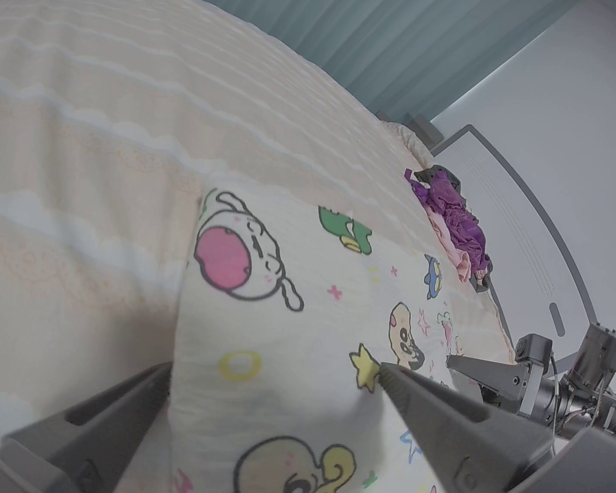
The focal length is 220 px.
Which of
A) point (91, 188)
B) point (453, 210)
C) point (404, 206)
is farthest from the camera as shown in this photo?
point (453, 210)

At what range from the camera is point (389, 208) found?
334mm

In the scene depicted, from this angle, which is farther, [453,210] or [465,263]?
[453,210]

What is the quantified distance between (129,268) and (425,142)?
184.6 centimetres

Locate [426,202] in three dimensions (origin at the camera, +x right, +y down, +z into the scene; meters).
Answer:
(0.336, -0.126, 0.601)

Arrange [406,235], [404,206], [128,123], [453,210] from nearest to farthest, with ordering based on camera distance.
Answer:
[128,123]
[406,235]
[404,206]
[453,210]

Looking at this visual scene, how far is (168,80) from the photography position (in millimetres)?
149

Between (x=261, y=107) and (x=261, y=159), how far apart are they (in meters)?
0.11

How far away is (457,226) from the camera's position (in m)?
0.56

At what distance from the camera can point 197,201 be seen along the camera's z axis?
4.34 inches

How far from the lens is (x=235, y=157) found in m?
0.15

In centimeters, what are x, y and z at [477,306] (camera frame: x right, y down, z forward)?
(46.0, 15.3, 52.2)

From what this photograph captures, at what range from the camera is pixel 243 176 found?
0.483 feet

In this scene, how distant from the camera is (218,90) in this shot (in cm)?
19.2

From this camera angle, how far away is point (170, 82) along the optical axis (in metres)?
0.15

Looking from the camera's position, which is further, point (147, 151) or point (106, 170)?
point (147, 151)

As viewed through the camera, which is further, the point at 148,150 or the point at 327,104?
the point at 327,104

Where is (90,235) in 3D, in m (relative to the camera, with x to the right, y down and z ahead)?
(-0.086, -0.006, 0.065)

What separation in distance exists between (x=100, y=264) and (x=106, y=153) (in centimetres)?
6.5

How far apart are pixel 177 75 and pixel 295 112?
17.4 centimetres

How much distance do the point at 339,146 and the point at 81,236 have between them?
0.34m

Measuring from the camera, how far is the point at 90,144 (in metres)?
0.08

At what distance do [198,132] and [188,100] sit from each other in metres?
0.05
